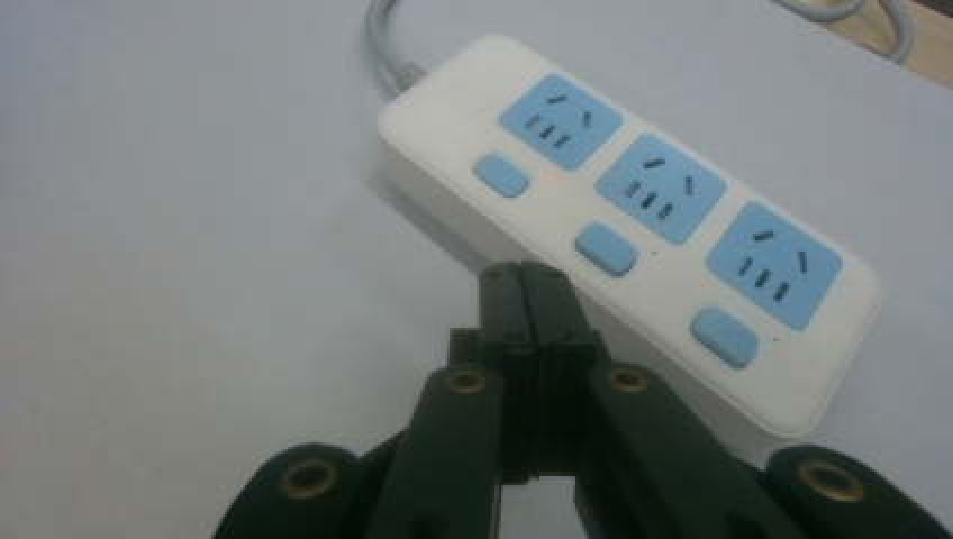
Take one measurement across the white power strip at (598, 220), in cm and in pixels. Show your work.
Physical size ≈ 16.2 cm
Opposite edges: (408, 93), (836, 378)
Size in pixels = sqrt((836 - 408)^2 + (378 - 93)^2) = 514 px
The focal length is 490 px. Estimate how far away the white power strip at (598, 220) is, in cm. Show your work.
Distance = focal length * physical size / size in pixels = 490 * 16.2 / 514 = 15.4 cm
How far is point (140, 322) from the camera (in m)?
0.16
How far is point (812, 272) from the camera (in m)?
0.15
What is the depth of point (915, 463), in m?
0.16
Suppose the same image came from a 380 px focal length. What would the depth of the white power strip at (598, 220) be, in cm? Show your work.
Distance = focal length * physical size / size in pixels = 380 * 16.2 / 514 = 12.0 cm
